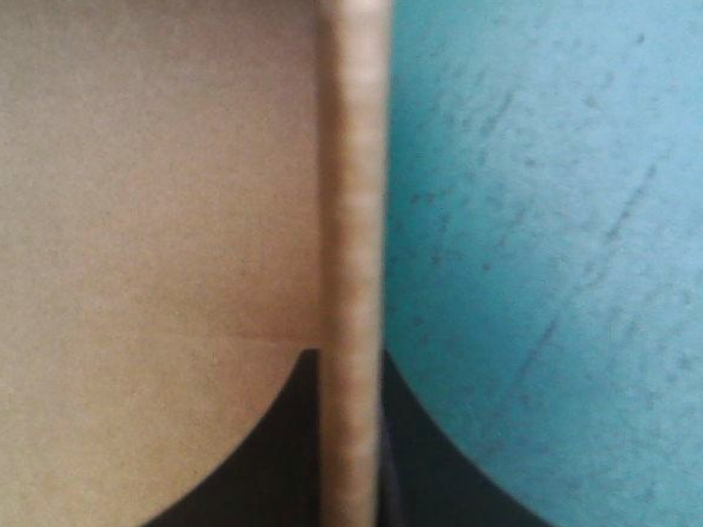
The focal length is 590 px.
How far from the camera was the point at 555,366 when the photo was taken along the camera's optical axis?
18.6 cm

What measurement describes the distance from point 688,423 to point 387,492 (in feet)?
0.467

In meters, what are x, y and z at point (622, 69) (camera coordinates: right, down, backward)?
(0.080, -0.058, -0.177)

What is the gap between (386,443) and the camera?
8.5cm

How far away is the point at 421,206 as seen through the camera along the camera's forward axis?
19.1 cm

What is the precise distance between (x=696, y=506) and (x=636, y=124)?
113 mm

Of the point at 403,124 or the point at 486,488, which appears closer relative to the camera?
the point at 486,488

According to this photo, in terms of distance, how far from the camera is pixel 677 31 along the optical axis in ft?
0.569

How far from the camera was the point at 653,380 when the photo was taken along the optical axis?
0.181 metres

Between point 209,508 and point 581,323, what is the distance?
5.73 inches

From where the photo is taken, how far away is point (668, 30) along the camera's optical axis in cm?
17.4

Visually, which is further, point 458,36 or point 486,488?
point 458,36

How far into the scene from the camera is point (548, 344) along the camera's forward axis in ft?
0.613

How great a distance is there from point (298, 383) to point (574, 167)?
4.76 inches

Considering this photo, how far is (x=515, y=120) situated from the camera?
184 mm

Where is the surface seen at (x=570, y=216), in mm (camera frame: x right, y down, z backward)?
(67, -14, -183)

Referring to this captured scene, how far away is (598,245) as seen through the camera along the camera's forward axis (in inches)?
7.18

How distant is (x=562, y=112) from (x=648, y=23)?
3.5 centimetres

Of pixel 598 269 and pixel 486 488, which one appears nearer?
pixel 486 488

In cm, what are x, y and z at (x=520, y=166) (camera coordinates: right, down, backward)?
(5.3, -3.0, -18.4)
